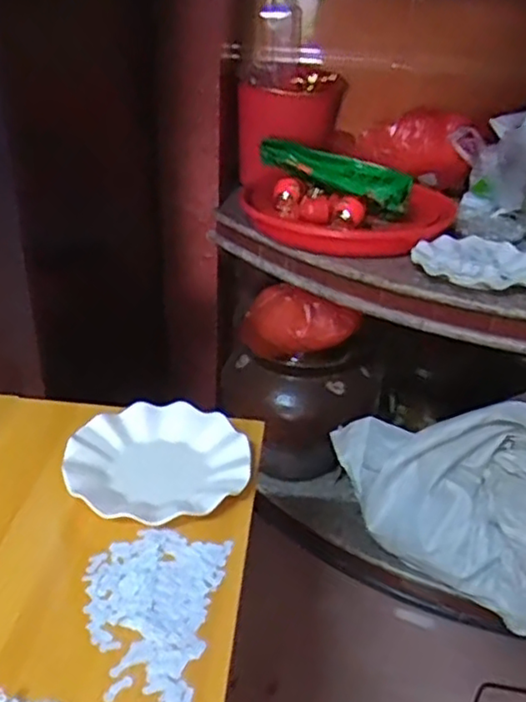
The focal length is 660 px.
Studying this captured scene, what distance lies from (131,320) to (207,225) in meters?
0.333

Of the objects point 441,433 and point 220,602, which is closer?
point 220,602

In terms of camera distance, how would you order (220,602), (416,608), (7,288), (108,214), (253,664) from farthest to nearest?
(108,214) → (416,608) → (253,664) → (7,288) → (220,602)

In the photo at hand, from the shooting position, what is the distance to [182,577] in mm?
568

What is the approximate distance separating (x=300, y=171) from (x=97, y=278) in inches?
20.96

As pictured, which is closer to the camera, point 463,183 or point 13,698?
point 13,698

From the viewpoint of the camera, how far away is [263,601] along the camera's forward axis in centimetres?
113.9

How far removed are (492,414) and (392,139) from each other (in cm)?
54.0

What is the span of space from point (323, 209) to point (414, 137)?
29.0 centimetres

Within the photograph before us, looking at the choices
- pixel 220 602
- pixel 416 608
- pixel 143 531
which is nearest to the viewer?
pixel 220 602

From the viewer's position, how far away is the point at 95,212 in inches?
53.32

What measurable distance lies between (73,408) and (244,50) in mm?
870

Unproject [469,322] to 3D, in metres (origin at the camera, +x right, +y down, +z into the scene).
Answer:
(0.286, -0.040, 0.918)

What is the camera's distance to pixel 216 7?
1.105 m

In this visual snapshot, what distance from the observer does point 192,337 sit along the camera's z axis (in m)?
1.452

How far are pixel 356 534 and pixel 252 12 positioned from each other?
100.5cm

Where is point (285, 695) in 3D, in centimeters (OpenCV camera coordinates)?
(3.4, 52.7, 101.0)

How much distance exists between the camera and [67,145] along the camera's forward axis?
1.290 metres

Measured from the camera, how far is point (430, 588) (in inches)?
46.34

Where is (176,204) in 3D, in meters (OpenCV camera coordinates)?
(-0.166, -0.280, 1.270)

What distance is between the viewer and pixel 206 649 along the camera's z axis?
1.669 ft

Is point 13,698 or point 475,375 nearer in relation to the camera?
point 13,698

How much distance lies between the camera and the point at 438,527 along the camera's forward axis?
1.066m
